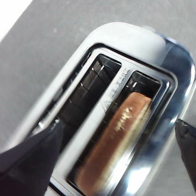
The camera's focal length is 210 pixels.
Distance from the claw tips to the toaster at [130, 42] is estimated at 157 mm.
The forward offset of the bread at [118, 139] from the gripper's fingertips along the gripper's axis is 34 mm.
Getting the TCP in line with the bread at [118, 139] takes 1 mm left and 33 mm down.
